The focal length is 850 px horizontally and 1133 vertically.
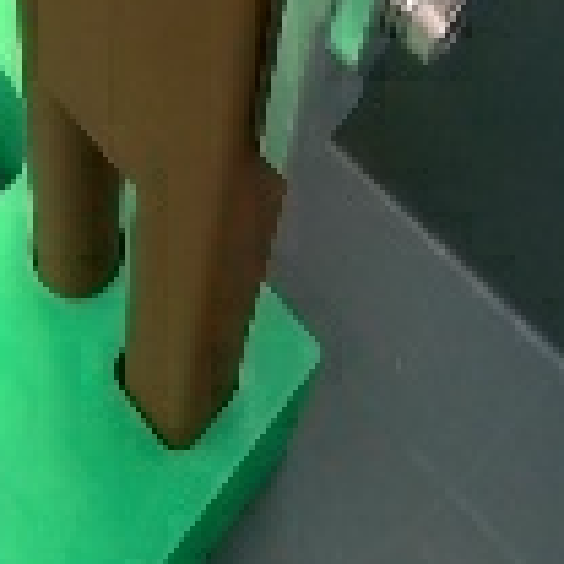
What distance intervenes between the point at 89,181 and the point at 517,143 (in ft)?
0.503

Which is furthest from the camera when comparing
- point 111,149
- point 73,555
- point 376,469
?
point 376,469

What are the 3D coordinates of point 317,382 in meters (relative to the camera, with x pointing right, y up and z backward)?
(0.010, -0.024, -0.290)

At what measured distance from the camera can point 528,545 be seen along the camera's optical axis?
28.4cm

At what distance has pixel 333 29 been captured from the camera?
0.366ft

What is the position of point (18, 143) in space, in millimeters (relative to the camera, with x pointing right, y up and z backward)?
(-86, 33, -268)

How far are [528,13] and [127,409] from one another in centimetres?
15.1

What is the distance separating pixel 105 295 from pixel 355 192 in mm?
119

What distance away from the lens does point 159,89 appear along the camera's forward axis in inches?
5.45

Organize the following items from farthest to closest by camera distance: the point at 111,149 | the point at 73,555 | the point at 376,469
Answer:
1. the point at 376,469
2. the point at 73,555
3. the point at 111,149

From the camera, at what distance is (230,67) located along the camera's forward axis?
124mm

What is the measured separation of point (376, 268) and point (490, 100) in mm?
58

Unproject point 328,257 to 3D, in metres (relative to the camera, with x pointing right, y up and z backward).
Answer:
(0.015, 0.007, -0.308)

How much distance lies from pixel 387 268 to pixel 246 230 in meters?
0.157

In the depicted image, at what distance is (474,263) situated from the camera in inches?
12.33

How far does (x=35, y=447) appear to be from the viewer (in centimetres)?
21.2

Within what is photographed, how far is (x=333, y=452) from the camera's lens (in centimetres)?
28.2

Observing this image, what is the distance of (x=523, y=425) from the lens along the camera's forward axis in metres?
0.298

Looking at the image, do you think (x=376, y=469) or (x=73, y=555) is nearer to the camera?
(x=73, y=555)

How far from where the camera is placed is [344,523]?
0.902ft

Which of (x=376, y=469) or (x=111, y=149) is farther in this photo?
(x=376, y=469)

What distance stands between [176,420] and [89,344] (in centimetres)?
3.4
